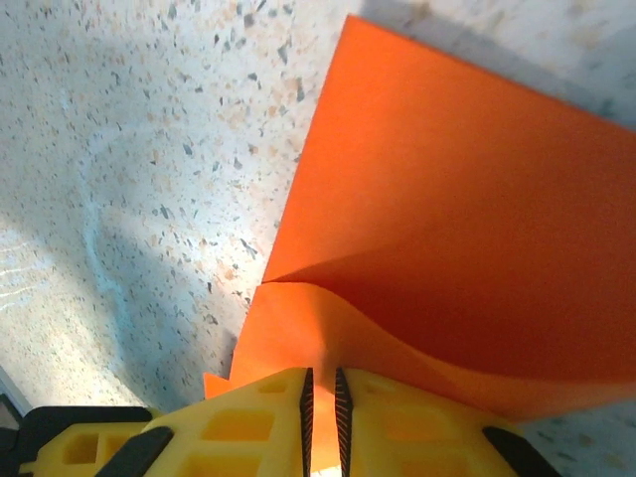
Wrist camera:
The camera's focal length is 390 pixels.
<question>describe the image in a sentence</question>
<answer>A yellow and black gripper is over a creased orange sheet that looks like paper, lying on a light speckled surface.</answer>
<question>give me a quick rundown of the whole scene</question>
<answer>An orange sheet, probably paper, takes up much of the right side, with a fold or curled section running across it near the yellow gripper fingers at the bottom. The surface around it is pale and speckled, with bright light and shadows on the left. A few thin white lines show at the left edge, and there's something dark in the bottom left corner.</answer>
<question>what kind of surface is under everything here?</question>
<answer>It's a pale, speckled surface with small grey and brown flecks, like terrazzo.</answer>
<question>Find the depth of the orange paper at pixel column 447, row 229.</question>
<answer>Approximately 6.7 centimeters</answer>
